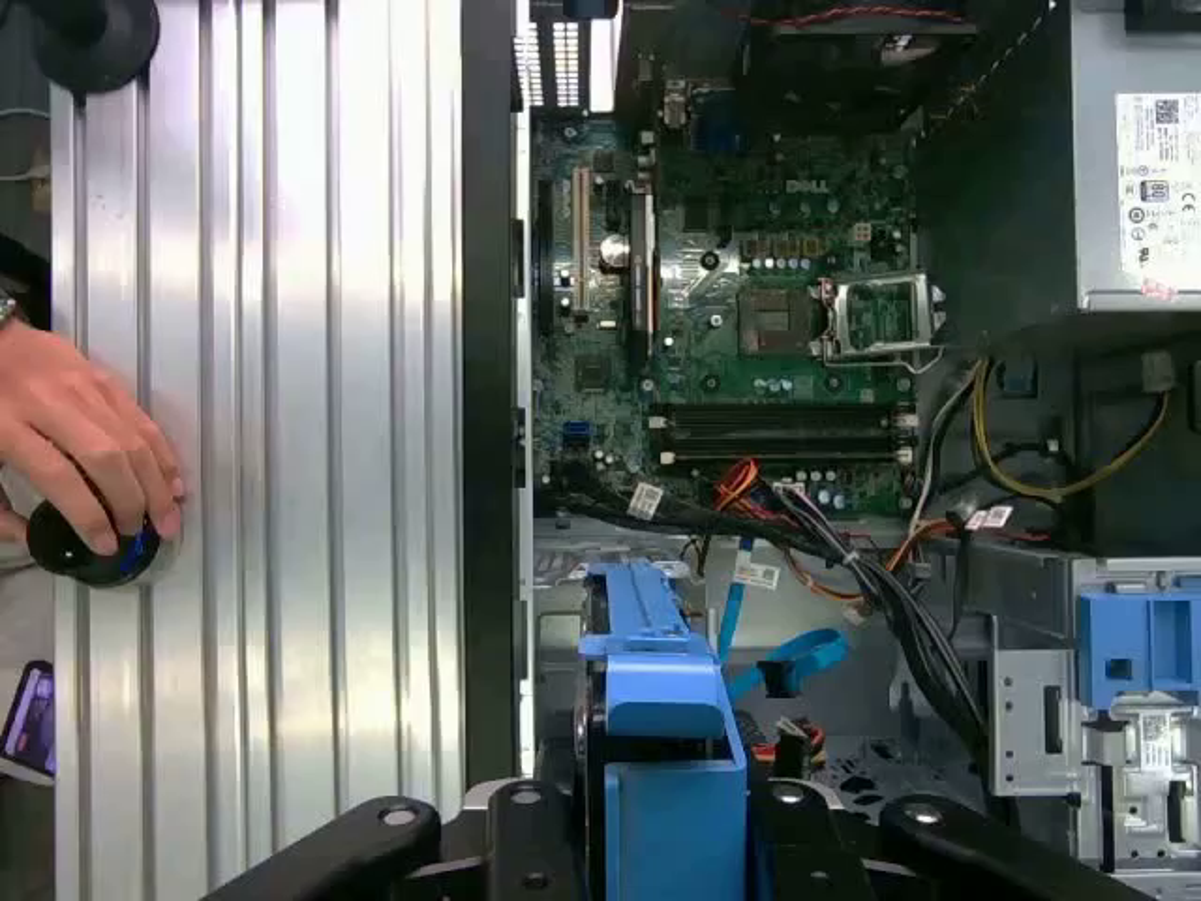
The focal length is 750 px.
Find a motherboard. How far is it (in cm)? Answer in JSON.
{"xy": [689, 258], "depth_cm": 45.3}
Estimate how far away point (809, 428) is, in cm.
44.2
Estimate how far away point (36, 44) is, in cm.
46.0
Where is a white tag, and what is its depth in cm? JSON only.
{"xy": [644, 502], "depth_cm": 37.5}
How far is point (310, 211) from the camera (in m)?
0.464
